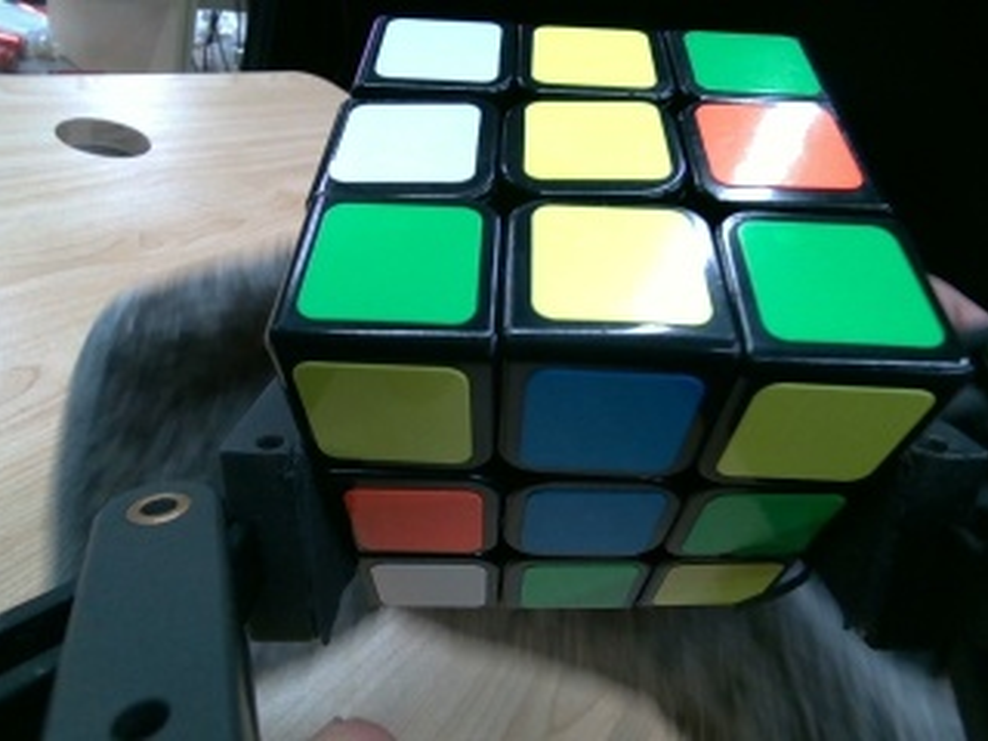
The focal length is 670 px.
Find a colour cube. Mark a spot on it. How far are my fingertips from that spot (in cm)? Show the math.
Where the fingertips would meet: at (557, 408), depth ≈ 11.2 cm
Colour cube: at (619, 350), depth ≈ 6.2 cm
Ahead = object depth − fingertip depth = 6.2 − 11.2 = -5.0 cm
Right of the fingertips ≈ 0.1 cm
Down from the fingertips ≈ -0.8 cm
Distance = √(ahead² + right² + down²) = √((-5.0)² + 0.1² + (-0.8)²) = 5.1 cm
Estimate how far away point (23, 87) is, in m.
0.405
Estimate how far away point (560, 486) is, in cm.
7.9
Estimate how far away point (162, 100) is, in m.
0.459
